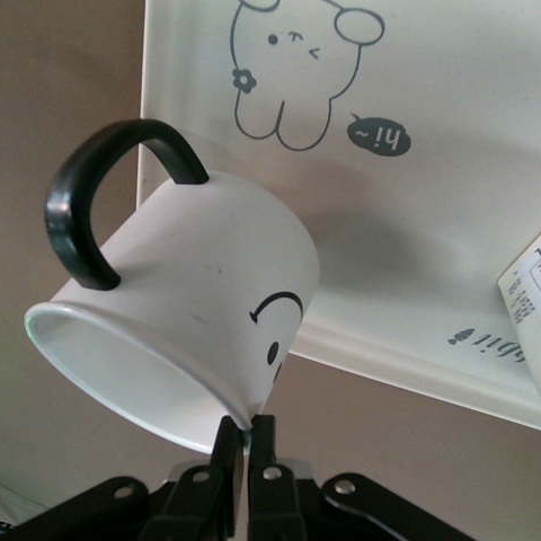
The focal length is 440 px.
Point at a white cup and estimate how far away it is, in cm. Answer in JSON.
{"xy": [176, 337], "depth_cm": 13.3}
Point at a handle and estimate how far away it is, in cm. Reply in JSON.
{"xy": [76, 183], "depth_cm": 11.7}
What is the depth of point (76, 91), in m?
0.204
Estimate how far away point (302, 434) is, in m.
0.347
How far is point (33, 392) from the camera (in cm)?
38.7
